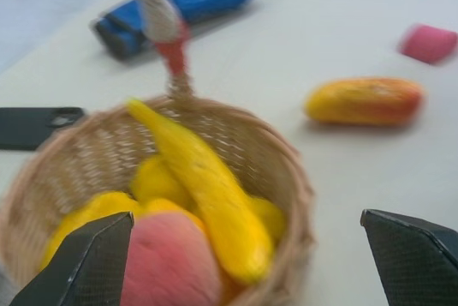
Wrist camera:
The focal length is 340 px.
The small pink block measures 67 mm across.
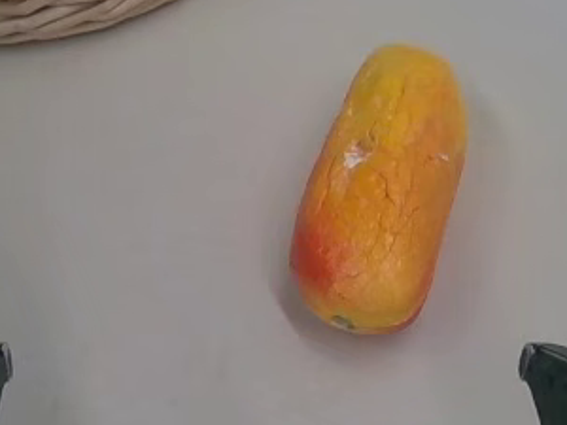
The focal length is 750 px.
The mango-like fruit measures 45 mm across.
